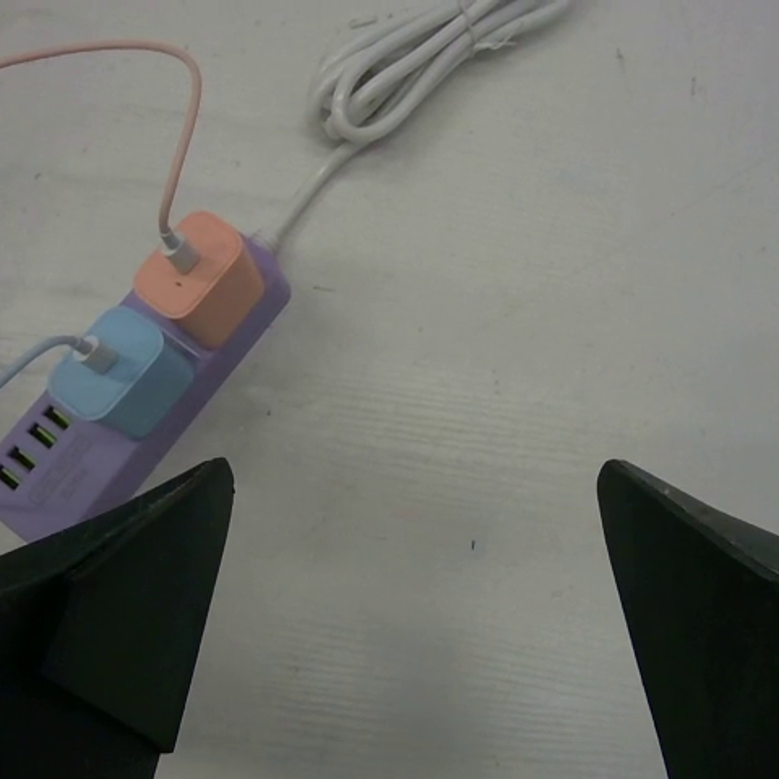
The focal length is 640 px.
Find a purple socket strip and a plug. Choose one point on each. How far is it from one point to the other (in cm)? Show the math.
Purple socket strip: pixel (88, 469), depth ≈ 26.4 cm
Plug: pixel (206, 299), depth ≈ 23.9 cm
Difference across the image ≈ 8.9 cm
Depth difference = 26.4 − 23.9 = 2.5 cm
Straight-line distance = √(difference across the image² + depth difference²) = √(8.9² + 2.5²) = 9.2 cm
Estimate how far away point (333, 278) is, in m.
0.314
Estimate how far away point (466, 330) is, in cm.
30.9
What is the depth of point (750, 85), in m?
0.339
